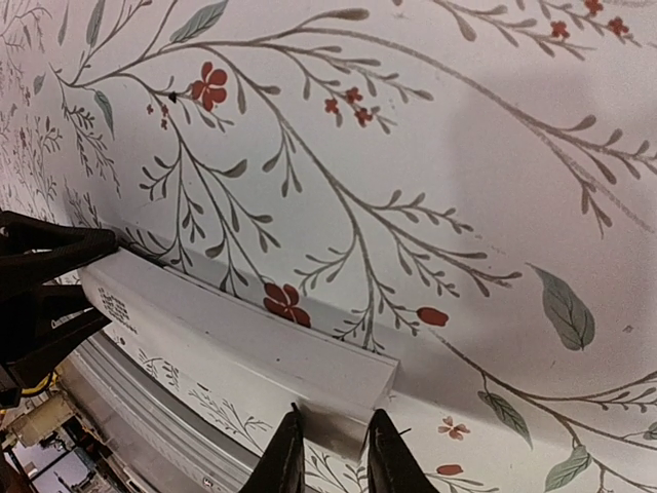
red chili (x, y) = Not found.
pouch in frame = No.
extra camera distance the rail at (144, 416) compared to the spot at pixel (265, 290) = 5.7 inches.
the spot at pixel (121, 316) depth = 5.1 inches.
